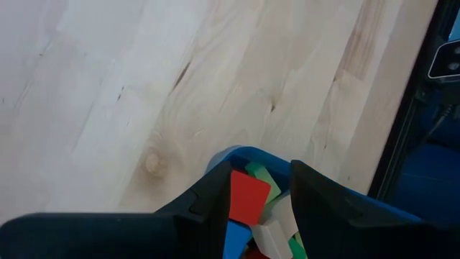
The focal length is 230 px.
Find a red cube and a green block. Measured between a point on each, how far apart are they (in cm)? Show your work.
Red cube: pixel (249, 191), depth ~ 15.1 cm
Green block: pixel (253, 167), depth ~ 18.5 cm
Gap in the image plane ~ 1.1 cm
Depth gap = 18.5 - 15.1 = 3.4 cm
Straight-line distance = sqrt(gap in the image plane**2 + depth gap**2) = sqrt(1.1**2 + 3.4**2) = 3.6 cm
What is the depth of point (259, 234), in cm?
17.2
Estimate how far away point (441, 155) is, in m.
0.608
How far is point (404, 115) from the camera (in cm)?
26.2
